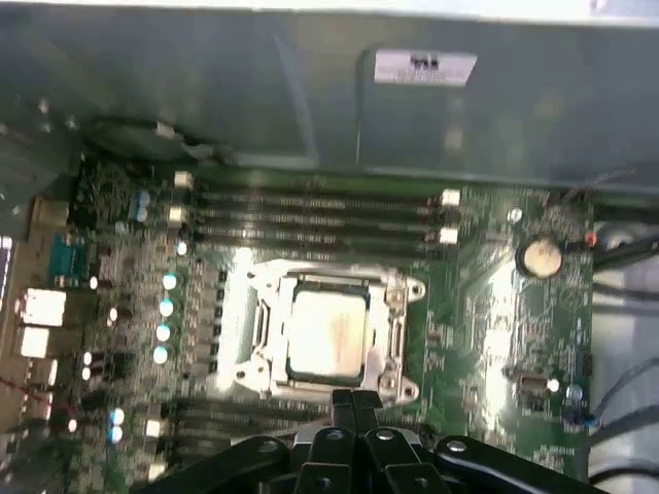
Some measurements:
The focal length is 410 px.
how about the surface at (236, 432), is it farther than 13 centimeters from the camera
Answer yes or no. yes
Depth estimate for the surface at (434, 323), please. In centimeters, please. It's about 23.0 centimeters away.
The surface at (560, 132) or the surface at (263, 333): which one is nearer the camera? The surface at (560, 132) is nearer.
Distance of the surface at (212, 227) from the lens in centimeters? That's 24.2 centimeters.
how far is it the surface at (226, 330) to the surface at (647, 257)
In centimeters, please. Roughly 25.0 centimeters.
